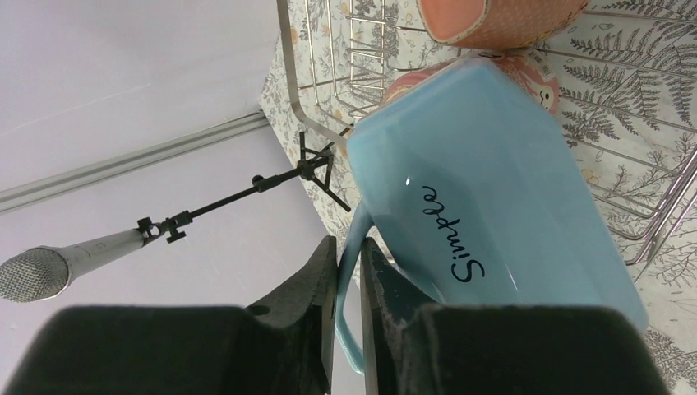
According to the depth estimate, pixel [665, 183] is 266 millimetres from the camera.
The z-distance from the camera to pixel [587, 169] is 308 millimetres.
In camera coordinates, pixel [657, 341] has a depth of 318 millimetres.
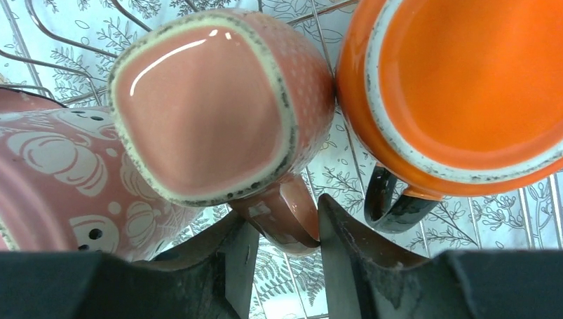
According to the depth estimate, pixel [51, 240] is 87 millimetres from the camera.
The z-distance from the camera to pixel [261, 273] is 238 millimetres.
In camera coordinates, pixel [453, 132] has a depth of 91 millimetres.
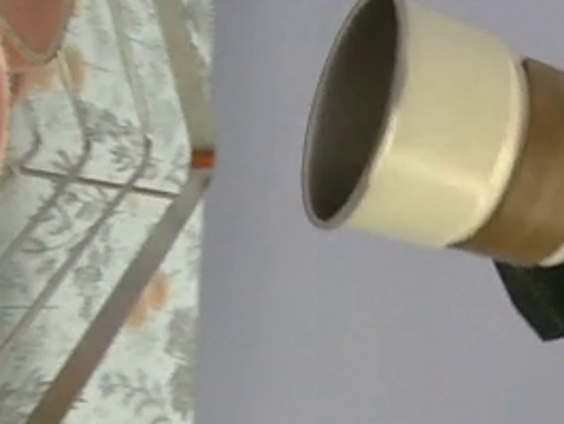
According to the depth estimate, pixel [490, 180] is 273 millimetres from the camera.
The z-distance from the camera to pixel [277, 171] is 848 millimetres.
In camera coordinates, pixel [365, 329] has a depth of 806 millimetres.
